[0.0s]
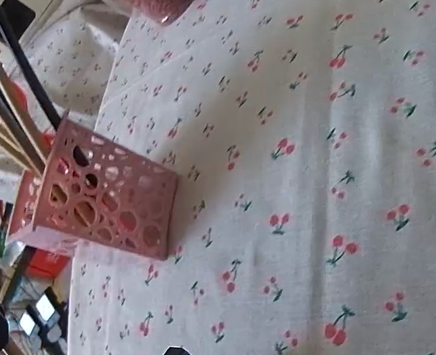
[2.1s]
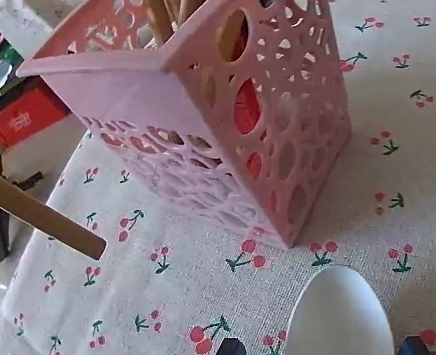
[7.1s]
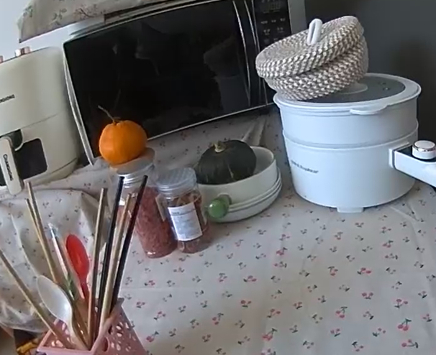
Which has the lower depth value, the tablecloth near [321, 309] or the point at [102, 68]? the tablecloth near [321, 309]
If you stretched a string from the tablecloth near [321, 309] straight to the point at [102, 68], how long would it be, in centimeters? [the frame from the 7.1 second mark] approx. 57.0 cm
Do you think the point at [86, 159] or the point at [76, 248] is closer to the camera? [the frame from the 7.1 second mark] the point at [76, 248]
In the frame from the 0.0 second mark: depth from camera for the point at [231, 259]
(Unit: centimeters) approx. 21.5 cm
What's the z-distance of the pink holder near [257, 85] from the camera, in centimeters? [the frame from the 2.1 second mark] approx. 10.2 cm
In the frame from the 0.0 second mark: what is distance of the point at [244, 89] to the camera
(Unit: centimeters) approx. 26.8 cm
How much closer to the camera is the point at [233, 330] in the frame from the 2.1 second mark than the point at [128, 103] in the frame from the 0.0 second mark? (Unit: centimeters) 26.1 cm
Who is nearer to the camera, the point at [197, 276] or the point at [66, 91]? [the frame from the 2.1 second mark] the point at [66, 91]
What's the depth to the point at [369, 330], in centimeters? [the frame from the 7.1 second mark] approx. 36.0 cm
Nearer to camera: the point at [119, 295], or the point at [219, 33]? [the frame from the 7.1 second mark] the point at [119, 295]
